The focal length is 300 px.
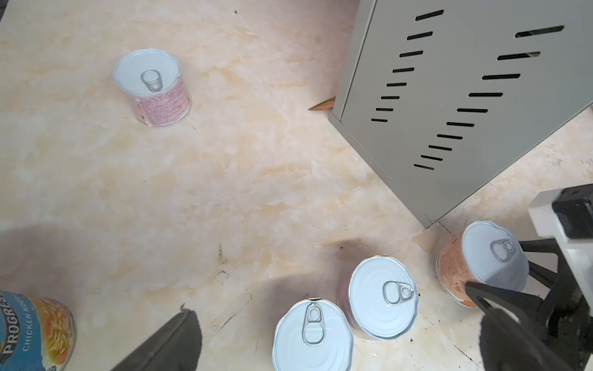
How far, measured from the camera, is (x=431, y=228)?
39.6 centimetres

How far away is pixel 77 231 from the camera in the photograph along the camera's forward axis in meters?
0.372

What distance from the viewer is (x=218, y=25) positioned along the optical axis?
0.519 m

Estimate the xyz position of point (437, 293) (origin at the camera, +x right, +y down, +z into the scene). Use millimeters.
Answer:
(179, 125, 363)

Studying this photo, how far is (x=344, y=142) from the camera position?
1.455ft

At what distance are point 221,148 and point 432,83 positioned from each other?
0.931ft

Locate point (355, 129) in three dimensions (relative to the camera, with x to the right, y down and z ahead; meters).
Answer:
(0.085, -0.075, 0.408)

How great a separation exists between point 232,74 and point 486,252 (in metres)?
0.422

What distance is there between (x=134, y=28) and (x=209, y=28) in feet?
0.368

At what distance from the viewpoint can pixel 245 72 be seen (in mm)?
482

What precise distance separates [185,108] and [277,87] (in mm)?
139

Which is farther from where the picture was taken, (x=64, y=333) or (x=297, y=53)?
(x=297, y=53)

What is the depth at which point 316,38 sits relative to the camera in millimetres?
527

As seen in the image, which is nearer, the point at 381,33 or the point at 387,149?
the point at 381,33

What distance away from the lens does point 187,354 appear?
10.1cm

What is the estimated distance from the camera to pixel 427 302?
0.359 metres

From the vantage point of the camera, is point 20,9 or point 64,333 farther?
point 20,9

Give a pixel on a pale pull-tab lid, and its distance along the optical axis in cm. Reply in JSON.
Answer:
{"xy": [484, 258], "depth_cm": 30.6}
